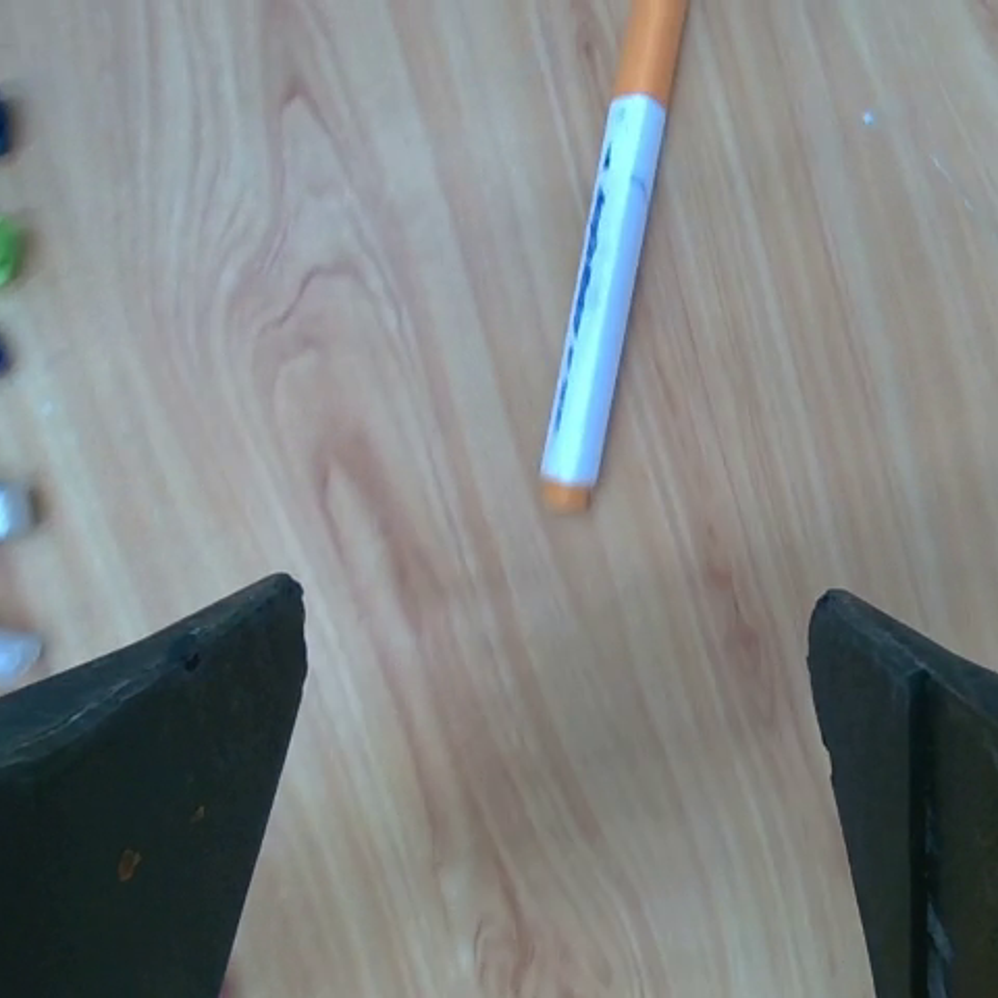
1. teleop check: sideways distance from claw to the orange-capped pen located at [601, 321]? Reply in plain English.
0.3 inches right or so.
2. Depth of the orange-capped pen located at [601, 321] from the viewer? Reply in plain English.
The camera is 8.0 inches from the orange-capped pen located at [601, 321].
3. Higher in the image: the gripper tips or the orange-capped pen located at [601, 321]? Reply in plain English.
In the image, the orange-capped pen located at [601, 321] appears higher than the gripper tips.
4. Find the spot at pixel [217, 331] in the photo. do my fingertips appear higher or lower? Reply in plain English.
In the photo, the fingertips appear lower than the spot at pixel [217, 331].
